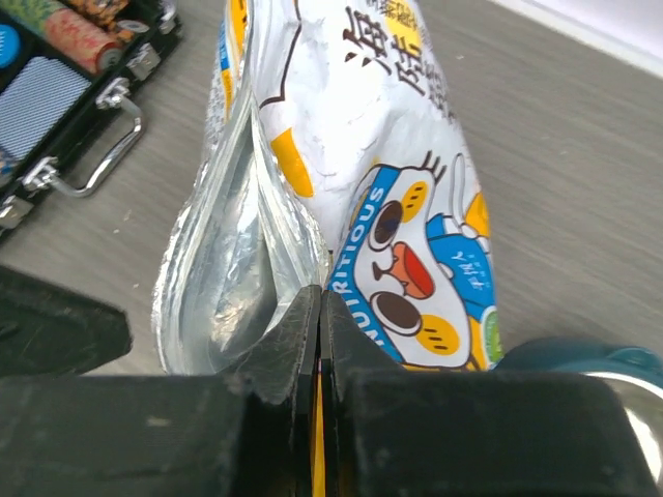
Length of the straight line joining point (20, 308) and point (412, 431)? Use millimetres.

143

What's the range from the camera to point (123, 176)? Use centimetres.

41.9

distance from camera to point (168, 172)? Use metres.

0.417

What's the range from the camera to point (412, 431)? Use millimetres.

32

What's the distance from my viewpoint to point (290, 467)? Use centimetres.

6.1

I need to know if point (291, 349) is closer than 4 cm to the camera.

no

